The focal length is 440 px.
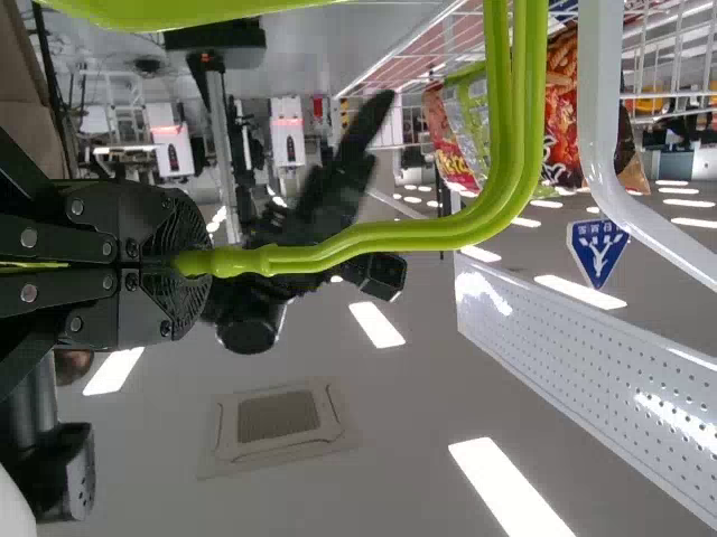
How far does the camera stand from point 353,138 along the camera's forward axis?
1.326ft

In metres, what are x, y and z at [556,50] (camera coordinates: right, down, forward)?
(0.217, -0.234, 0.478)

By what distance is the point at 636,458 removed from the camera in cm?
55.4

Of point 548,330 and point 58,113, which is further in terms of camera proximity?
point 58,113

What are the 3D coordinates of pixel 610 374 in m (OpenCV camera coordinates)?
(0.335, 0.147, 0.580)

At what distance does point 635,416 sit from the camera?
54.7 cm

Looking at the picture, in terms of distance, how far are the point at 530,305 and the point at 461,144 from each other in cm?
29.5

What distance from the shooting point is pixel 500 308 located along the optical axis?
32.94 inches

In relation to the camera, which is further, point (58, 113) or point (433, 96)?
point (58, 113)

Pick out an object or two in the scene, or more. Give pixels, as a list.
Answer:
- handles (380, 235)

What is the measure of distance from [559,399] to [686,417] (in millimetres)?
229

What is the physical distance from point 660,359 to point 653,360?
1.2cm

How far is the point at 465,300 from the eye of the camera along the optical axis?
974 millimetres

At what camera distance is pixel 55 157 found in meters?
1.370

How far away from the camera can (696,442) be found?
1.539 ft

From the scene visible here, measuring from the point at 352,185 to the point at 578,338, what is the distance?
1.406 ft

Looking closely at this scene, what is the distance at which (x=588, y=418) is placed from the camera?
2.083ft

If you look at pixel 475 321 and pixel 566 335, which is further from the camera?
pixel 475 321
